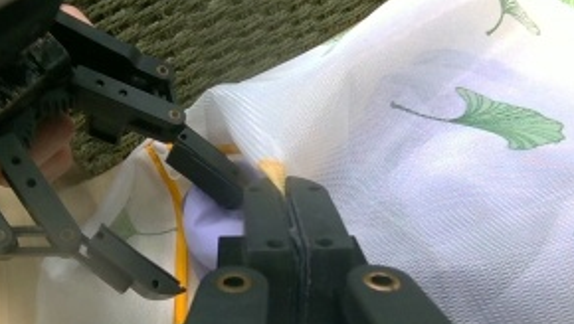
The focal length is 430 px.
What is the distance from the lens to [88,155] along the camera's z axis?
284 millimetres

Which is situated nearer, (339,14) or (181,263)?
(181,263)

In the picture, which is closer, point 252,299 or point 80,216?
point 252,299

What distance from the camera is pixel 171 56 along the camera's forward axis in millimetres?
281

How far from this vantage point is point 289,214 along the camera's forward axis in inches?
3.72

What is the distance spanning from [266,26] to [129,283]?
0.215 metres

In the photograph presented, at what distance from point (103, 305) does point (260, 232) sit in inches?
6.83

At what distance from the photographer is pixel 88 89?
16.9cm

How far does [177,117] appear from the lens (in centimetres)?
18.1

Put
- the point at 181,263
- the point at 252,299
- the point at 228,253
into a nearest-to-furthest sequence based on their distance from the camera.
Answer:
the point at 252,299, the point at 228,253, the point at 181,263

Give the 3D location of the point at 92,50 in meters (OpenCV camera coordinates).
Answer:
(-0.086, -0.049, 0.184)

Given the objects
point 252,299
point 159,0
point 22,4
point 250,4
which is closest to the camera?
point 252,299

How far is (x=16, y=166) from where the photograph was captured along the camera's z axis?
146mm

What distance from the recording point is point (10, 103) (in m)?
0.147

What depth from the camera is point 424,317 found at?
0.205 ft

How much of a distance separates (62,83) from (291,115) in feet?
0.306

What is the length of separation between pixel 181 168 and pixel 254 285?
0.126 metres

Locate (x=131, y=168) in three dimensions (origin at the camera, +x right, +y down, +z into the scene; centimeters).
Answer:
(-10.0, 0.4, 26.7)

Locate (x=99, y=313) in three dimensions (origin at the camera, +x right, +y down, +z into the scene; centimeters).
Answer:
(-9.9, 8.0, 21.5)

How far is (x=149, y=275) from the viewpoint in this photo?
15.3 cm

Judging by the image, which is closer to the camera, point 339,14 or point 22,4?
point 22,4

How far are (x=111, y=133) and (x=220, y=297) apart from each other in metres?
0.157

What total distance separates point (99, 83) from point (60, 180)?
160mm
